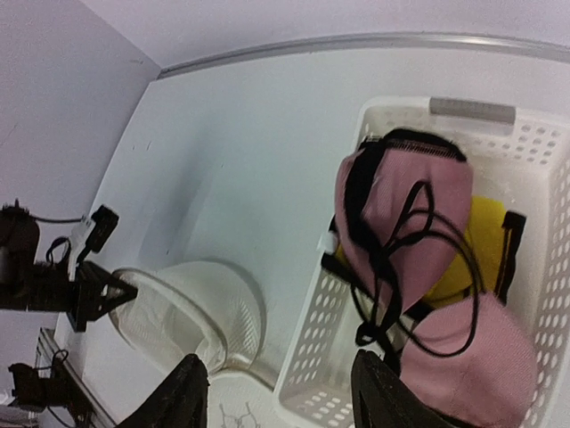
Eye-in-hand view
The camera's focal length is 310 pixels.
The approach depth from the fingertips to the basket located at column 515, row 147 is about 16.5 cm.
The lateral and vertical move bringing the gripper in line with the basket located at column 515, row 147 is 22.0 cm to the right and 4.6 cm up.
